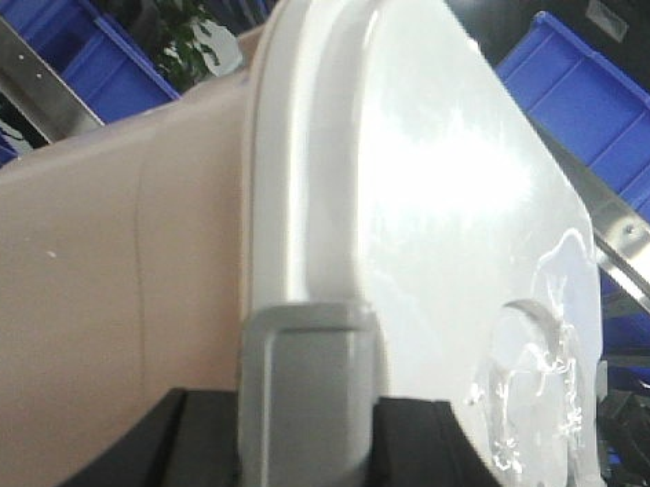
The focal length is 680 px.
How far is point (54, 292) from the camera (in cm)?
15.8
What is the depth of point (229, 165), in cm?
13.3
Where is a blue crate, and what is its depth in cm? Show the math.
Pixel: (565, 83)
Edges: (565, 146), (626, 76)
Span in pixels = √((626 − 565)² + (146 − 76)²) = 93 px
Physical span ≈ 13.4 cm
Depth = focal length × physical span ÷ span in pixels = 680 × 13.4 ÷ 93 = 98.0 cm
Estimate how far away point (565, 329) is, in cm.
22.9
